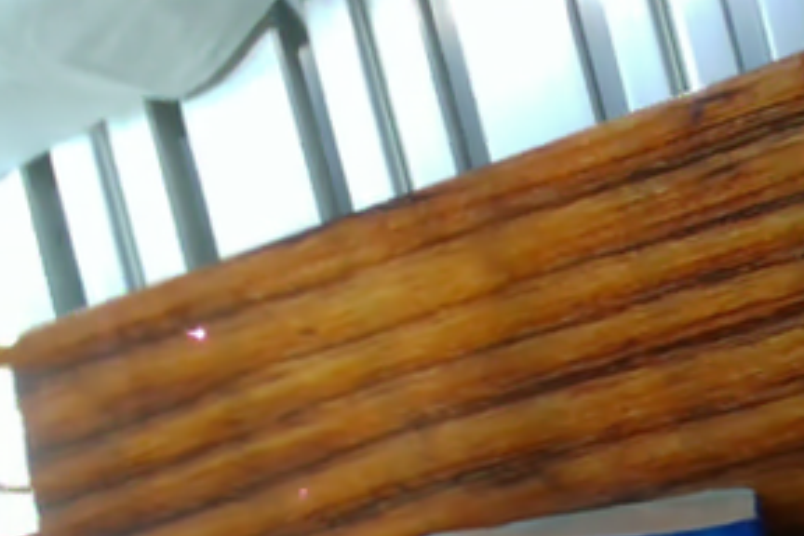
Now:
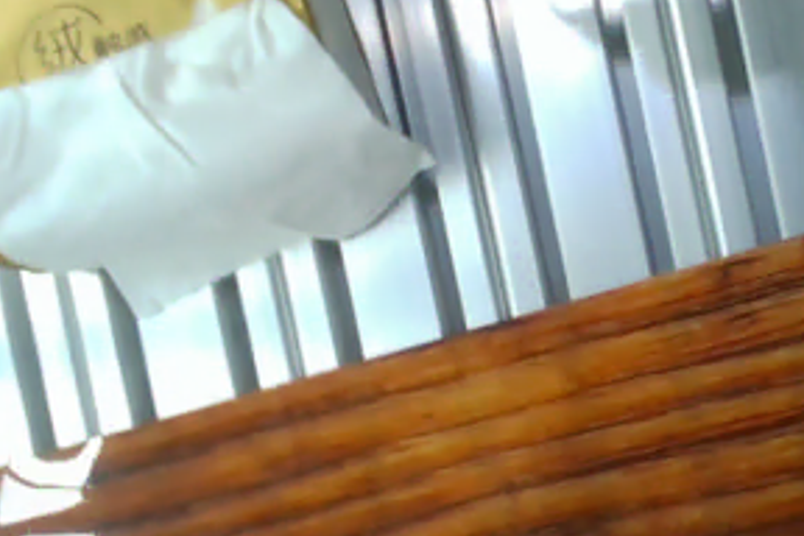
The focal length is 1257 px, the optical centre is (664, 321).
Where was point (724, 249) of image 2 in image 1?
[694, 82]
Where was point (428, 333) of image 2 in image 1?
[303, 220]
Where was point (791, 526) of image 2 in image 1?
[803, 454]
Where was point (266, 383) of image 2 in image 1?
[94, 298]
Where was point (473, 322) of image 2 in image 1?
[361, 201]
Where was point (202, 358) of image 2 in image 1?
[14, 271]
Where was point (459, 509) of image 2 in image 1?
[355, 453]
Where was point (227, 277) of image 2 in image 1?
[39, 159]
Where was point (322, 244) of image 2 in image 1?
[158, 106]
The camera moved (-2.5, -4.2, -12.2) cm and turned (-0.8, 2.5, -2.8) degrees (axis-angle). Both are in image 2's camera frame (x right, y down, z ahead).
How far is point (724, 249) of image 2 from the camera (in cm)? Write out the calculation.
Match in image 1: (694, 82)
Lens distortion: small
With the camera's turn undone = (694, 82) rotated by (0.8, -2.5, 2.8) degrees = (651, 64)
Shift in y = 64 - 249 = -185 px
Pixels from centre = 64 - 321 = -257 px
Depth = (focal length × move down - pixels from centre × move ahead) / shift = (1257 × (-4.2) - (-257) × (-12.2)) / (-185) = (-5279.4 - 3135.4) / (-185) = -8414.8 / (-185) = 45.5 cm
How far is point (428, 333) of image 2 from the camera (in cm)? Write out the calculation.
Match in image 1: (303, 220)
Lens distortion: small
With the camera's turn undone = (303, 220) rotated by (0.8, -2.5, 2.8) degrees = (248, 182)
Shift in x = 248 - 428 = -180 px
Pixels from centre = 248 - 664 = -416 px
Depth = (focal length × move right - pixels from centre × move ahead) / shift = (1257 × (-2.5) - (-416) × (-12.2)) / (-180) = (-3142.5 - 5075.2) / (-180) = -8217.7 / (-180) = 45.7 cm
